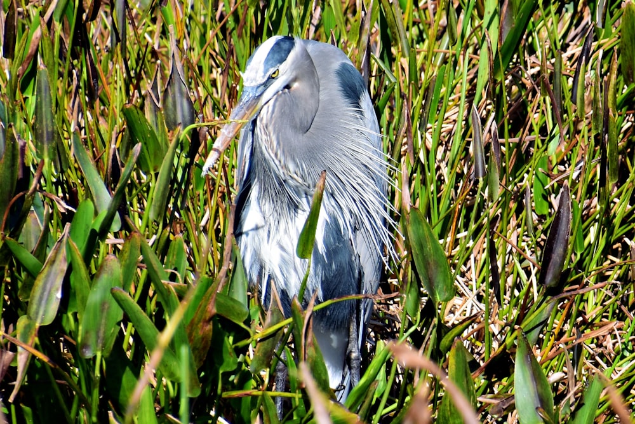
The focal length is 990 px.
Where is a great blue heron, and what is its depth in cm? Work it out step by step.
Pixel: (286, 173)
Opposite edges: (286, 39), (342, 397)
Size in pixels = sqrt((342 - 286)^2 + (397 - 39)^2) = 362 px
Real size: about 67.8 cm
Distance from the camera = focal length * real size / size in pixels = 990 * 67.8 / 362 = 185.4 cm
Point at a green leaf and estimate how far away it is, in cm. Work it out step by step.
Pixel: (557, 242)
Opposite edges: (548, 287), (566, 182)
Size in pixels = sqrt((566 - 548)^2 + (287 - 182)^2) = 107 px
Real size: about 15.0 cm
Distance from the camera = focal length * real size / size in pixels = 990 * 15.0 / 107 = 138.8 cm
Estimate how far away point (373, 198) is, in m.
1.878
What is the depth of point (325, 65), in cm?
183.0
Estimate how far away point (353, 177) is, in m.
1.859
